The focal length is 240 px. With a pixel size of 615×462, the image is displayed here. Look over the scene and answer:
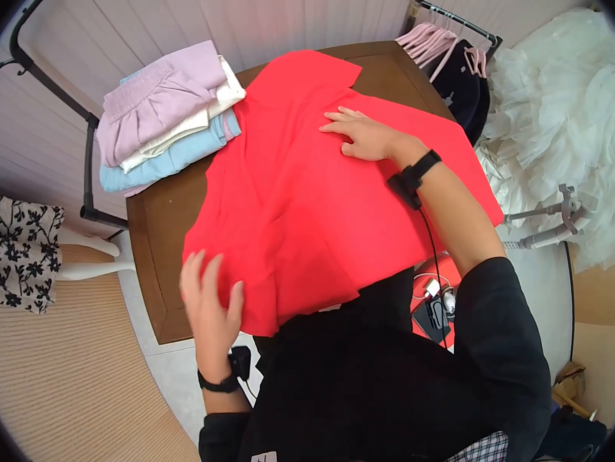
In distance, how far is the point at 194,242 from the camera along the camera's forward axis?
0.389 m

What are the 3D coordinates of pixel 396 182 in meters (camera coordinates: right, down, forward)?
(0.142, -0.078, 0.357)

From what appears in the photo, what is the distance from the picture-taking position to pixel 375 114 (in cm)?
42.2

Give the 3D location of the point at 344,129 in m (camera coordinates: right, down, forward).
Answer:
(0.061, -0.169, 0.367)

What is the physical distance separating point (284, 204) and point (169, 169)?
0.760ft

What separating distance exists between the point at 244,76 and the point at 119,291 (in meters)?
1.454

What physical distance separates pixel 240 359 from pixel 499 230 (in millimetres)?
1521

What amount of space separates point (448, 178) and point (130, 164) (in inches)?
21.11

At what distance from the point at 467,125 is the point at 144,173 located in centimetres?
82.6

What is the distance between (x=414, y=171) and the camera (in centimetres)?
30.3

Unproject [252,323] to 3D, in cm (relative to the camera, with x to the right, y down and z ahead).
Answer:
(-8.8, 14.7, 35.2)

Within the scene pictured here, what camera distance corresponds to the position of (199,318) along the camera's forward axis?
28.4 cm

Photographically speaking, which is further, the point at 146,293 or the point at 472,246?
the point at 146,293

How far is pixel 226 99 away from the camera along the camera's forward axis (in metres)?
0.353

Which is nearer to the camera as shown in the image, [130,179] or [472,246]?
[472,246]

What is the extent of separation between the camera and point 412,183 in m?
0.316

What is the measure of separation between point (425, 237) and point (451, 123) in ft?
0.879

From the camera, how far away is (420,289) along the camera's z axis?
2.148ft

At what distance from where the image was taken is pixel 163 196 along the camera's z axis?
41.3 centimetres

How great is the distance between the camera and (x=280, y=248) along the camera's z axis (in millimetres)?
379

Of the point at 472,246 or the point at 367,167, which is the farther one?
the point at 367,167
